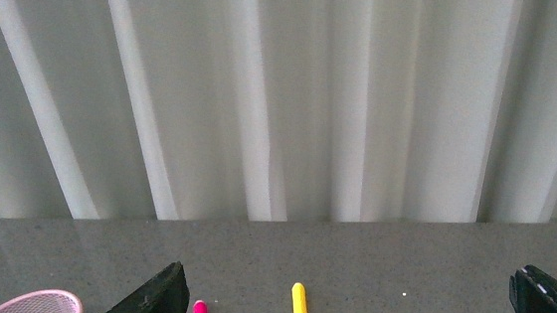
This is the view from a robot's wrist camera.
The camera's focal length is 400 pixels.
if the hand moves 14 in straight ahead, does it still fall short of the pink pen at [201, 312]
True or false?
False.

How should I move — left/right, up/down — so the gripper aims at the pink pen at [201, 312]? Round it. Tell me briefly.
Jog 5 in to the left and 12 in down.

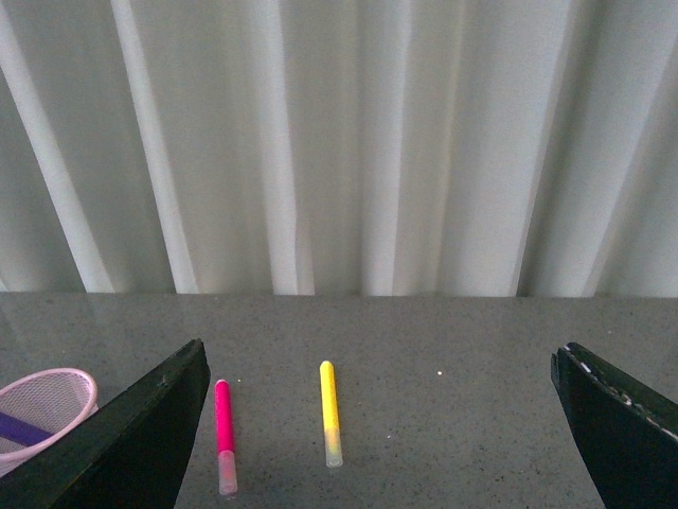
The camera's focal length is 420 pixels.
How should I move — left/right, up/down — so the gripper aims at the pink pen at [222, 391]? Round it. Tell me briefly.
Jog 5 in to the left and 12 in down.

